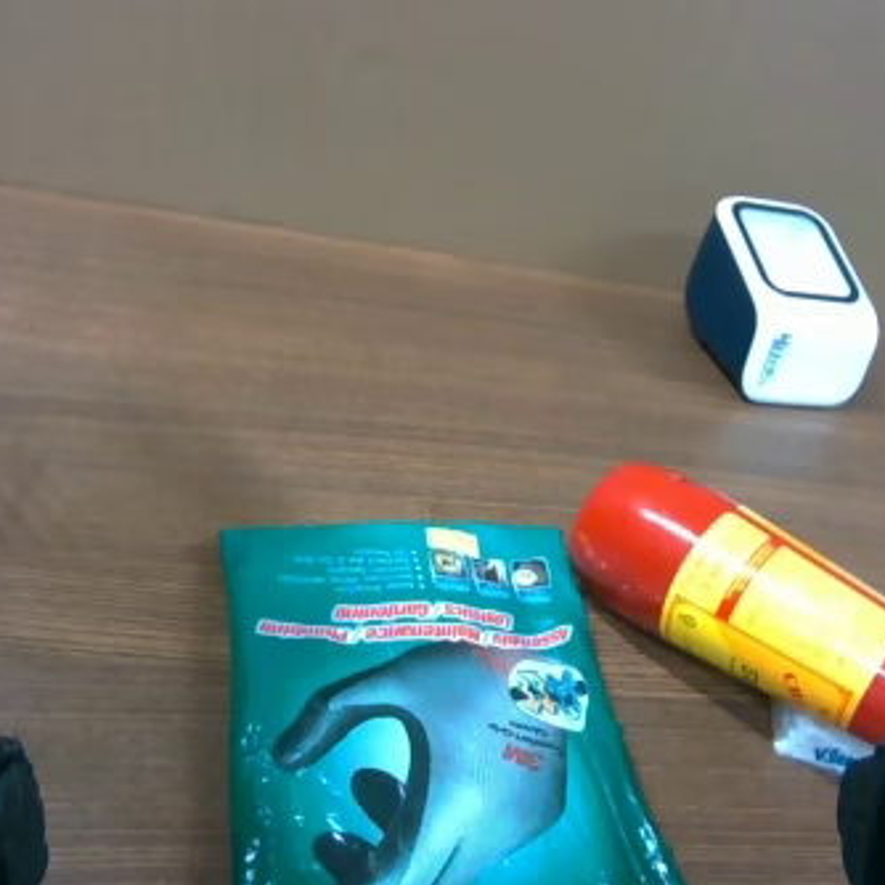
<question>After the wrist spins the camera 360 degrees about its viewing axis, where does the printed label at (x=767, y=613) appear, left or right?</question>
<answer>right</answer>
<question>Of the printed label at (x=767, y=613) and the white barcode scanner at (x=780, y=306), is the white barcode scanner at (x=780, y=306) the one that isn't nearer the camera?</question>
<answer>yes</answer>
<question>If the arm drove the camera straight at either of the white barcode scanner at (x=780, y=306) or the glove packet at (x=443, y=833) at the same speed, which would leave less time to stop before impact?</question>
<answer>the glove packet</answer>
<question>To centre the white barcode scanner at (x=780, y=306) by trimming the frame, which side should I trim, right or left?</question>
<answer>left</answer>
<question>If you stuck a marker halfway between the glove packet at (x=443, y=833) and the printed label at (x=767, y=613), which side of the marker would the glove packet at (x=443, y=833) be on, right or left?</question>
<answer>left</answer>
